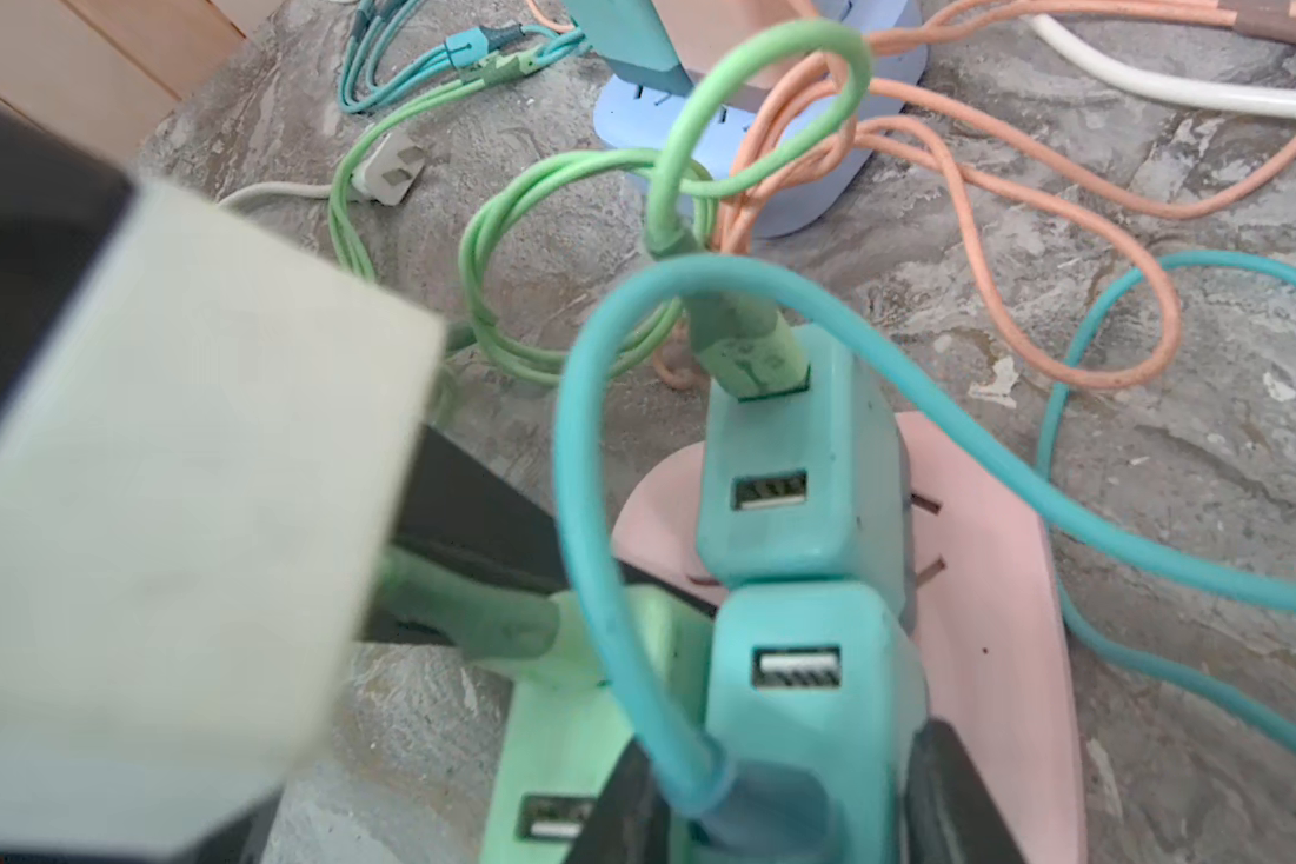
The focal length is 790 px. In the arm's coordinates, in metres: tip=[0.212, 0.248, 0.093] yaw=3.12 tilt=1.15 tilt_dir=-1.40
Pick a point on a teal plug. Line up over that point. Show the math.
Teal plug: pixel (818, 677)
Going straight down, the gripper lands at: (757, 769)
Offset right in the picture ≈ 0.006 m
Offset up in the picture ≈ 0.011 m
Picture right, in the arm's axes = (cos(yaw), sin(yaw)) = (cos(3.12), sin(3.12)) = (-1.000, 0.022)
Picture up, in the arm's axes = (-sin(yaw), cos(yaw)) = (-0.022, -1.000)
Move = offset right × picture right + offset up × picture up = 0.006 × (-1.000, 0.022) + 0.011 × (-0.022, -1.000) = (-0.006, -0.011) m
Target = tip + move = (0.212, 0.248) + (-0.006, -0.011) = (0.206, 0.237) m
Distance to move = √((-0.006)² + (-0.011)²) = 0.013 m
Already lined up (within 0.02 m)? 0.013 < 0.02, so yes
